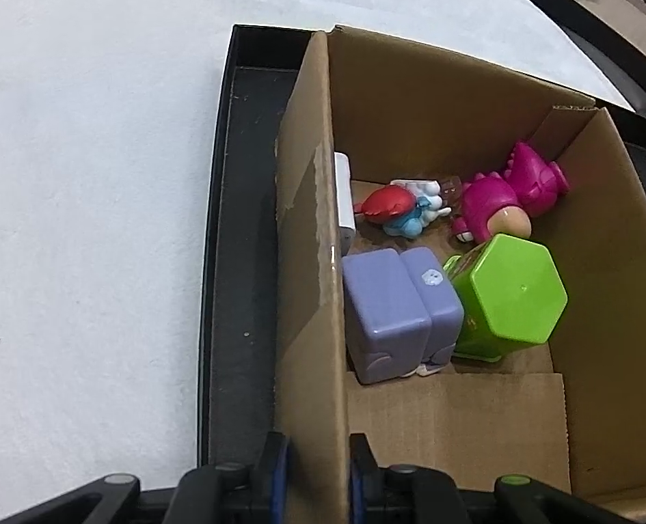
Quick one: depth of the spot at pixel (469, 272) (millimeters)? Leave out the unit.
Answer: 212
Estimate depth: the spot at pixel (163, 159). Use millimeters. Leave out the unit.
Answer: 278
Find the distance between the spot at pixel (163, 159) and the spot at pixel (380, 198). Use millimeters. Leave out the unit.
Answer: 125
